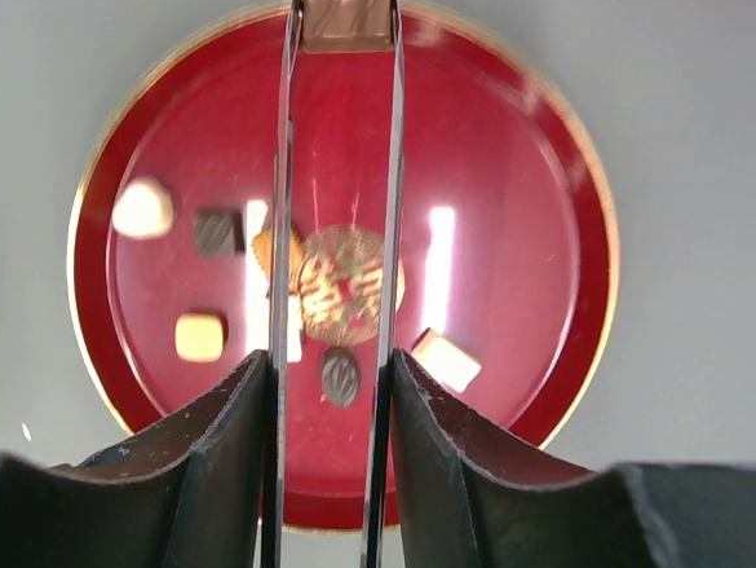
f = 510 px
lateral move to align with the brown chocolate located at <344, 20> (mm; count right as positive):
+5
lateral move to align with the plate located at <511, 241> (mm; use signs: + is right):
+104
lateral move to align with the round gold emblem (mm; count right as positive):
+3
fingertips to the plate along approach axis (mm):
134
forward gap from the gripper tips along the approach axis to the round gold emblem (mm):
121
